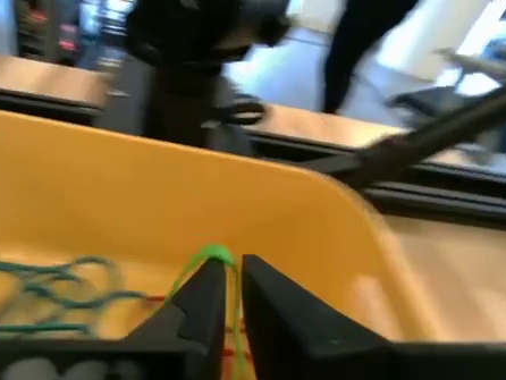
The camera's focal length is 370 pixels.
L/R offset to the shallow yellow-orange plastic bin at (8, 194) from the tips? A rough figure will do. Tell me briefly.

Looks like 109 mm left.

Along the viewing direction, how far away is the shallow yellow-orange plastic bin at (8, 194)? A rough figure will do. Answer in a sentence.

The camera is 186 mm from the shallow yellow-orange plastic bin at (8, 194).

